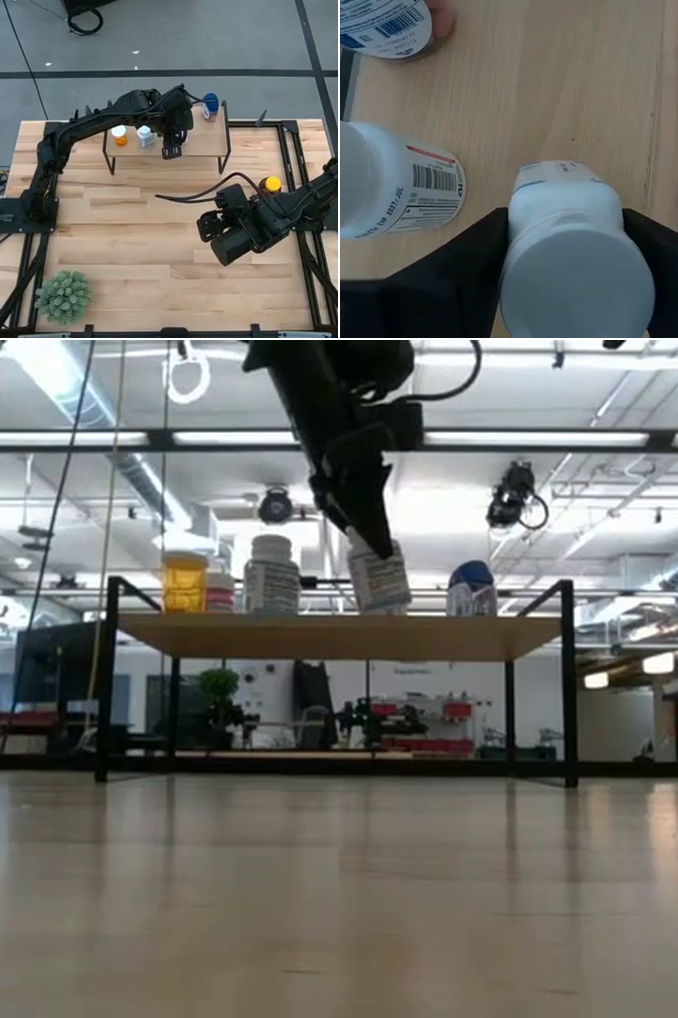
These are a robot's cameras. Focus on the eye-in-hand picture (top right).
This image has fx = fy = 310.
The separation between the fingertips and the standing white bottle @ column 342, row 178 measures 7.8 centimeters.
